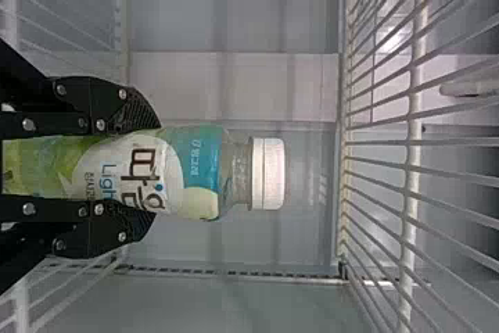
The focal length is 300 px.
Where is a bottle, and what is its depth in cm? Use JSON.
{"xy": [180, 171], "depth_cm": 14.2}
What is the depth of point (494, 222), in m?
0.125
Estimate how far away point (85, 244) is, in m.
0.126
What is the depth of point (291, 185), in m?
0.399
